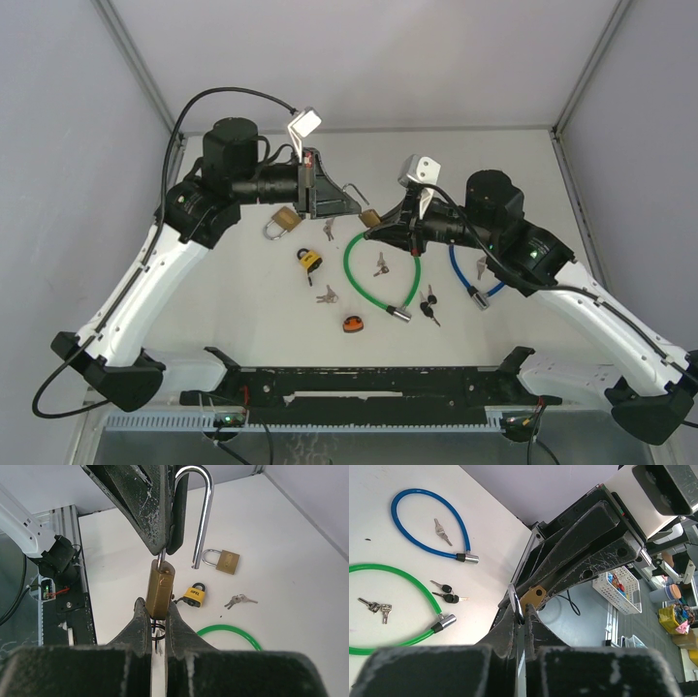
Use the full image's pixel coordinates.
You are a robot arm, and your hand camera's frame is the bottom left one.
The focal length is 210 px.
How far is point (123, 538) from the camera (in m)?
0.65
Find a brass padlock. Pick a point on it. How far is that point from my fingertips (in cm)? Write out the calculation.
Where the fingertips would meet: pixel (159, 604), depth: about 14.9 cm
Brass padlock: pixel (159, 588), depth: about 11.0 cm
Forward = object depth - fingertip depth = 11.0 - 14.9 = -3.9 cm
Right of the fingertips: about 0.0 cm
Down from the fingertips: about -1.3 cm
Straight-line distance = sqrt(forward^2 + right^2 + down^2) = sqrt((-3.9)^2 + 0.0^2 + (-1.3)^2) = 4.1 cm
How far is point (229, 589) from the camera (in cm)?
54.4
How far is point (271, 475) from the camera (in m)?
0.78
